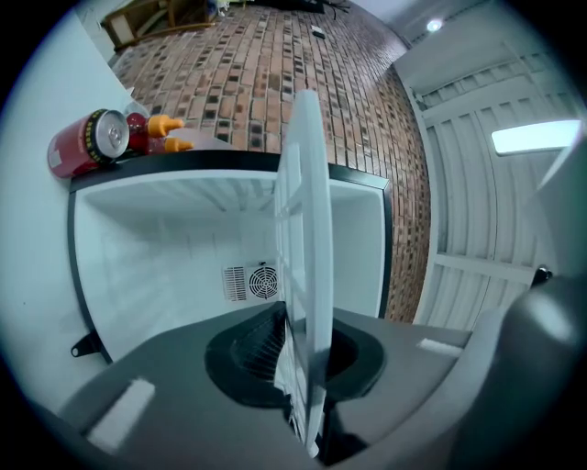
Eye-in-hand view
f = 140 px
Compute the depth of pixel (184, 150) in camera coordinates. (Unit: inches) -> about 6.8 inches
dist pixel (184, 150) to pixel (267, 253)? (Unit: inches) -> about 10.7 inches
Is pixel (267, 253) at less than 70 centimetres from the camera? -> yep
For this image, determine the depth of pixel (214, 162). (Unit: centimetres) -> about 10.8 centimetres
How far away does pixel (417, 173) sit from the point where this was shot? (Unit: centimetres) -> about 82.9 centimetres
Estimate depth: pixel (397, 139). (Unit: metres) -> about 0.723 metres
